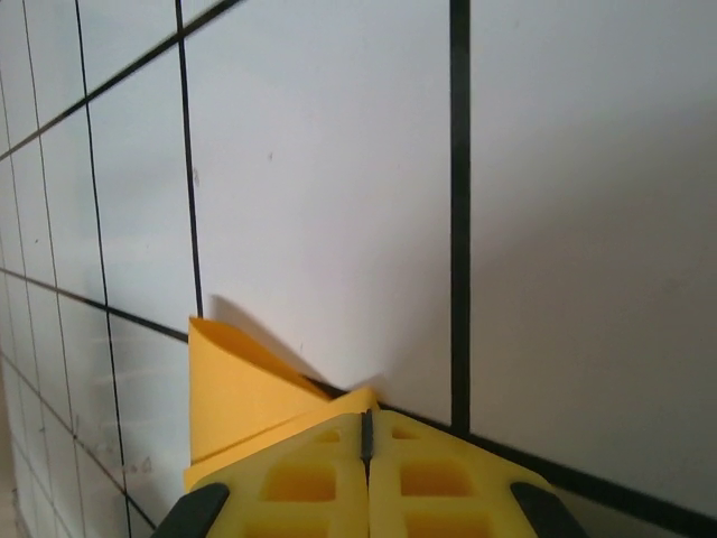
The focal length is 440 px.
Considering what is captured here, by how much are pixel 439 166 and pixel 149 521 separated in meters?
0.222

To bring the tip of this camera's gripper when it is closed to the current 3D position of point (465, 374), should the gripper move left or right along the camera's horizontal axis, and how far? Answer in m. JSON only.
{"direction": "right", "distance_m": 0.017}

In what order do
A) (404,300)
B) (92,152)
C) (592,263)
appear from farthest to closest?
(92,152)
(404,300)
(592,263)

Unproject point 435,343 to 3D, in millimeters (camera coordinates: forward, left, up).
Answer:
(84, -15, -13)

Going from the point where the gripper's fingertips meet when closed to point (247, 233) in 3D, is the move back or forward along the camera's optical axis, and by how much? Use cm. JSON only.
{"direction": "forward", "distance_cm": 3.1}

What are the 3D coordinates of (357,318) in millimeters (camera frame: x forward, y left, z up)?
(97, 0, -10)

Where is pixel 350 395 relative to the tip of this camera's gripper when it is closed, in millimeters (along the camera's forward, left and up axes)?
(6, 4, 7)

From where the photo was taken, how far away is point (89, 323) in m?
0.244

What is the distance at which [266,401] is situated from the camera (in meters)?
0.118

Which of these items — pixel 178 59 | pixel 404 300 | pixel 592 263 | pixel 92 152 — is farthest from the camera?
pixel 92 152

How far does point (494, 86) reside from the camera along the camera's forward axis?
70mm

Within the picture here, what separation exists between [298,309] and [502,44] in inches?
2.86

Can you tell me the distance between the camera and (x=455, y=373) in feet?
0.267

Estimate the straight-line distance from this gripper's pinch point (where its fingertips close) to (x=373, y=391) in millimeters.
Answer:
9

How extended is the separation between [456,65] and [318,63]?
1.41 inches

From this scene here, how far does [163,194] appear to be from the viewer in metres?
0.159

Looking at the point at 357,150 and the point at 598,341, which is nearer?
the point at 598,341

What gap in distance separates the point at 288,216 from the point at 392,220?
33 millimetres

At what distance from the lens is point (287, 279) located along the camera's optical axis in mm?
113

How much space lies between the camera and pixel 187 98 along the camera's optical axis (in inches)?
5.48

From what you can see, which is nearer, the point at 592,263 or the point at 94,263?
the point at 592,263

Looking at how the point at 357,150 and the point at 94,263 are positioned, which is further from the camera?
the point at 94,263

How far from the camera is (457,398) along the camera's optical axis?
0.082 metres

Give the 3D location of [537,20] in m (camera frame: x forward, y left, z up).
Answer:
(0.065, -0.026, 0.037)

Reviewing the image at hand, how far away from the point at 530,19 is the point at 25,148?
0.361 meters

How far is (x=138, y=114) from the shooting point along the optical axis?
0.167m
